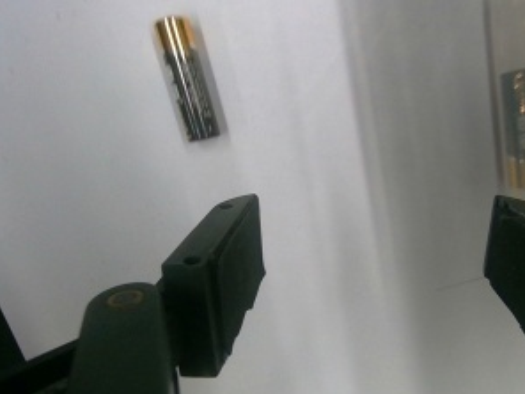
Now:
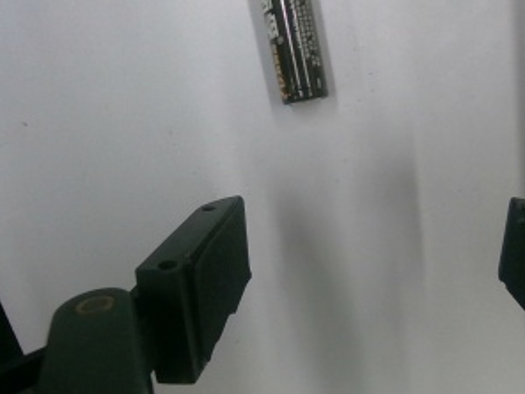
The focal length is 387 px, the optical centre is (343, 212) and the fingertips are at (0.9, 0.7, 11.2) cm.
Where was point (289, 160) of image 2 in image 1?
[199, 179]
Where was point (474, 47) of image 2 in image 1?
[324, 96]
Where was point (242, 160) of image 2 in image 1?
[166, 181]
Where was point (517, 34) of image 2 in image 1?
[353, 87]
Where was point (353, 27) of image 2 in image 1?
[236, 86]
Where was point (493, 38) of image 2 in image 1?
[336, 90]
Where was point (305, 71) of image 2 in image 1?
[201, 120]
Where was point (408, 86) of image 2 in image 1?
[279, 124]
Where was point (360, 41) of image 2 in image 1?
[242, 96]
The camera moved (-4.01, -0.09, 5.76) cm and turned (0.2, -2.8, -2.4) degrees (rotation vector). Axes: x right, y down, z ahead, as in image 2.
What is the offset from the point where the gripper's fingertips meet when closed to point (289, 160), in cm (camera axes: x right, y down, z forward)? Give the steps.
Same point in image 1: (199, 179)
Lens distortion: small
Corrected for the turn = (199, 179) rotated by (-0.2, 2.8, 2.4) degrees = (222, 175)
Shift in x = 222 - 289 = -67 px
Pixels from centre = 222 - 343 = -121 px
Depth = (focal length * move right - pixels from centre * move ahead) / shift = (387 * (-4.01) - (-121) * 5.76) / (-67) = (-1551.87 - (-696.96)) / (-67) = -854.91 / (-67) = 12.8 cm
Right of the camera = (x - centre x) * depth / focal length = (289 - 343) * 12.8 / 387 = -1.8 cm
Down from the camera = (y - centre y) * depth / focal length = (160 - 212) * 12.8 / 387 = -1.7 cm
Offset = (right, down, depth) - fingertips = (-1.8, -1.7, 12.8) - (0.9, 0.7, 11.2) = (-2.7, -2.4, 1.6) cm
Is that point where the fingertips would close? no
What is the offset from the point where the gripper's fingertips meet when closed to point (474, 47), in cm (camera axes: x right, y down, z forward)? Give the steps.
Same point in image 1: (324, 96)
Lens distortion: small
Corrected for the turn = (324, 96) rotated by (-0.2, 2.8, 2.4) degrees = (348, 97)
Shift in x = 348 - 474 = -126 px
Pixels from centre = 348 - 343 = 5 px
Depth = (focal length * move right - pixels from centre * move ahead) / shift = (387 * (-4.01) - 5 * 5.76) / (-126) = (-1551.87 - 28.8) / (-126) = -1580.67 / (-126) = 12.5 cm
Right of the camera = (x - centre x) * depth / focal length = (474 - 343) * 12.5 / 387 = 4.2 cm
Down from the camera = (y - centre y) * depth / focal length = (47 - 212) * 12.5 / 387 = -5.3 cm
Offset = (right, down, depth) - fingertips = (4.2, -5.3, 12.5) - (0.9, 0.7, 11.2) = (3.3, -6.0, 1.3) cm
Is that point where the fingertips would close? no
